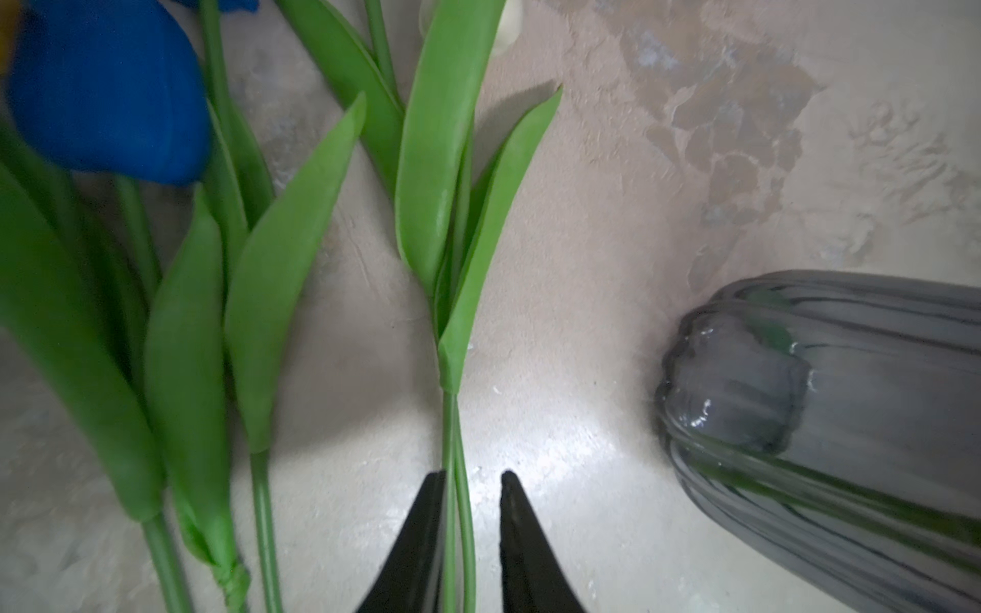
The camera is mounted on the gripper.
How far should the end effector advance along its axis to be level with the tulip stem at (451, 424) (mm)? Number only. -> 31
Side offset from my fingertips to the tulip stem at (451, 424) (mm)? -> left 6
